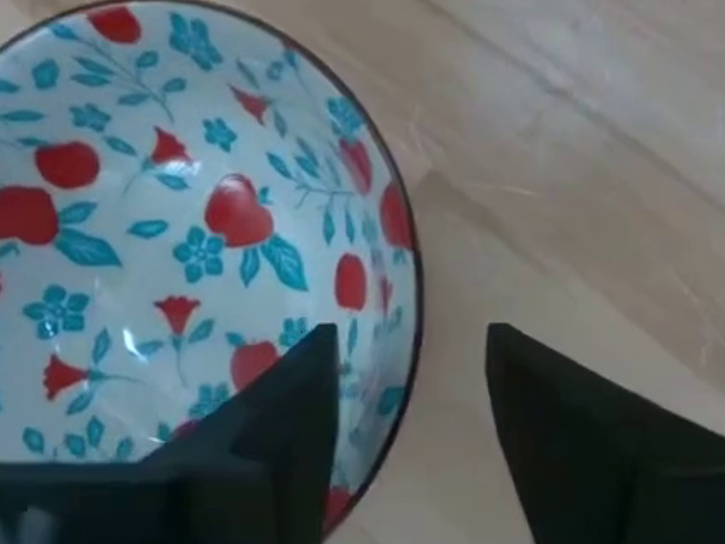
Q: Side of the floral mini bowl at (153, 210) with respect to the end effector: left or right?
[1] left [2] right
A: 1
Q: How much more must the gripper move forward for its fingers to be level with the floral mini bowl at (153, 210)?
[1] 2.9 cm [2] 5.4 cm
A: 2
